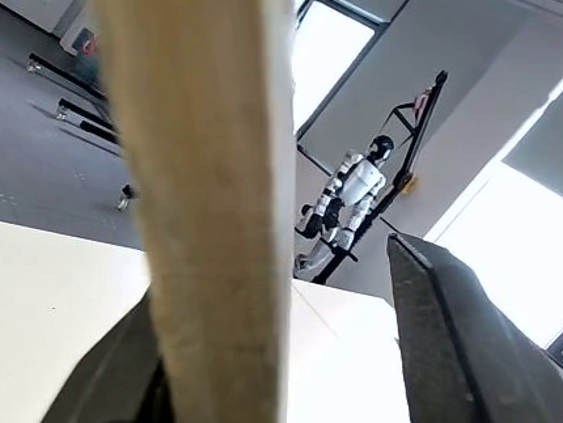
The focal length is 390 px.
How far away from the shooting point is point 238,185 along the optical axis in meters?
0.056

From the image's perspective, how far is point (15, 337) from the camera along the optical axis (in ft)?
1.150

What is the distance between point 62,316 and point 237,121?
0.416 meters

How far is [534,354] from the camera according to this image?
0.189 ft

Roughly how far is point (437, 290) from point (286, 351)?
0.094ft

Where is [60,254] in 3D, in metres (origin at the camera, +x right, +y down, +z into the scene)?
(-0.243, 0.048, 0.478)

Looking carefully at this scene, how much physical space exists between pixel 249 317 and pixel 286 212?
0.015 m

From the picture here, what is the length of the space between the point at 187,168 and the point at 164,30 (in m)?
0.017

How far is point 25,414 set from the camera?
11.87 inches

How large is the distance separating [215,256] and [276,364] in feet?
0.067

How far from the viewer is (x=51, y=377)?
13.37 inches

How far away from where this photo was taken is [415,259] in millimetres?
78

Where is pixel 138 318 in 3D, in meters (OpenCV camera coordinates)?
(-0.024, 0.019, 0.072)

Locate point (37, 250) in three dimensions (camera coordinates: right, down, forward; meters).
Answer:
(-0.257, 0.042, 0.458)

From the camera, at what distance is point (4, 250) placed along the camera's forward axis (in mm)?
427

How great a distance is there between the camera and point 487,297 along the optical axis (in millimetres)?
66

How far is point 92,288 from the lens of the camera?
1.516 feet

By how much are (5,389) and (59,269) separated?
0.541 ft
